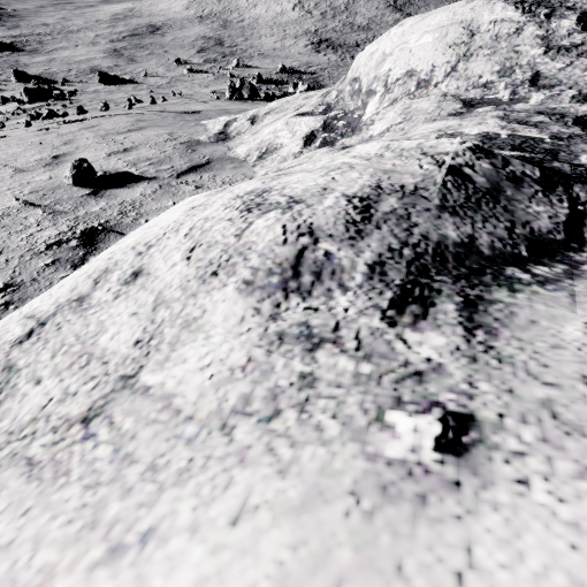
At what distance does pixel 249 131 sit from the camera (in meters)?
6.76

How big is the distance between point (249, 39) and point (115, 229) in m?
83.6

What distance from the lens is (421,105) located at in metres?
3.91

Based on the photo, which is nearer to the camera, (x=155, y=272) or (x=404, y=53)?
(x=155, y=272)

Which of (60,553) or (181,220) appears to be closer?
(60,553)

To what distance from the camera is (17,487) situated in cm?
99

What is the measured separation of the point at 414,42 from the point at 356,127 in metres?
1.12

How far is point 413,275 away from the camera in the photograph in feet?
4.70

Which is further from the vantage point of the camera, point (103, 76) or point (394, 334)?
point (103, 76)

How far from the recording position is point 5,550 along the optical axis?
0.81m

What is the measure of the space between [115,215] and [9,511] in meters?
3.14

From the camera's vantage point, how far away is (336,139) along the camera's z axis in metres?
4.57

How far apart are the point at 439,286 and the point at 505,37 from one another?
3.99 metres

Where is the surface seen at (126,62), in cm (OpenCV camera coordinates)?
(-2426, -3320, 5701)

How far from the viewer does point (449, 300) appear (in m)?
1.30

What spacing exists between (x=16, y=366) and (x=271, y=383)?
1124 millimetres

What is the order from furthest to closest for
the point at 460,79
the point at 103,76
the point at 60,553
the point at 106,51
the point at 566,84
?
the point at 106,51, the point at 103,76, the point at 460,79, the point at 566,84, the point at 60,553

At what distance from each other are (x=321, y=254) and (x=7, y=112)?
35.6 m

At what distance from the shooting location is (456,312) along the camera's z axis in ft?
4.10

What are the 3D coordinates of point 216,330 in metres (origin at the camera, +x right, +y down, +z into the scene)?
(-0.28, 0.14, 1.33)

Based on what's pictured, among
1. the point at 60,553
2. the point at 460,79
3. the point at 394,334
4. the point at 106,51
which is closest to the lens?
the point at 60,553

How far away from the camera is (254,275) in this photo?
1.50m

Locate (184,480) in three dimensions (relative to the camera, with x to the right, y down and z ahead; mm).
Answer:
(-268, 464, 877)
